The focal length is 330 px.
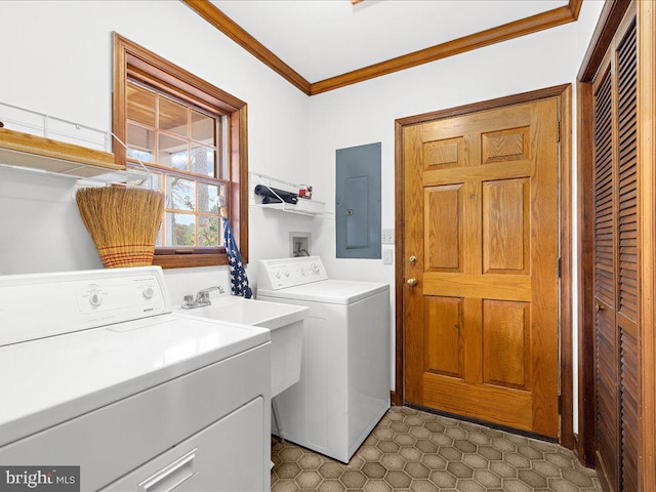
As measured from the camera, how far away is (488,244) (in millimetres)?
2127

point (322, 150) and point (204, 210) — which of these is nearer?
point (204, 210)

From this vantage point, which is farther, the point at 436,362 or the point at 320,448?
the point at 436,362

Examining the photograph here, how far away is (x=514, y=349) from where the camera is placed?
6.77 feet

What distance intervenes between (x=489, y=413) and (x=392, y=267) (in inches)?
43.8

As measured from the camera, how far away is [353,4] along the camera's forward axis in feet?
6.06

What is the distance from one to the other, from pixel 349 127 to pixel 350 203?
0.60 metres

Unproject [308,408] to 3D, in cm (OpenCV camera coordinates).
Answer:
(-11, 93, 191)

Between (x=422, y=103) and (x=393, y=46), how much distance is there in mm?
420

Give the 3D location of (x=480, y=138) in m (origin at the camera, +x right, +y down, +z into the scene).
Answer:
(0.98, -0.69, 2.15)

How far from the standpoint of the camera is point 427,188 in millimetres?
2318

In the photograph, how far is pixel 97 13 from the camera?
140 centimetres

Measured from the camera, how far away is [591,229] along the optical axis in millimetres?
1696

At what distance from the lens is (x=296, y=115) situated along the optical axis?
266 centimetres

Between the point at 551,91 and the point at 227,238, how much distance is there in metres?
2.08

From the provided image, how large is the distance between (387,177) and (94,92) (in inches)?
69.6

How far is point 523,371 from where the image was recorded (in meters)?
2.04

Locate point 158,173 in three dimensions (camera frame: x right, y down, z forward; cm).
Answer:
(-90, -38, 177)

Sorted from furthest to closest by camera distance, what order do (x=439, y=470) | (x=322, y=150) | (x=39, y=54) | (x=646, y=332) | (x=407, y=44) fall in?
1. (x=322, y=150)
2. (x=407, y=44)
3. (x=439, y=470)
4. (x=39, y=54)
5. (x=646, y=332)

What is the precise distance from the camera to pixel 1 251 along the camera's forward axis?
1.14 metres

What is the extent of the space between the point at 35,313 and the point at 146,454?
602 millimetres

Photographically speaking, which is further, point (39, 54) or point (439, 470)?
point (439, 470)

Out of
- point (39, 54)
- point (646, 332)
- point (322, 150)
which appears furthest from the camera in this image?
point (322, 150)
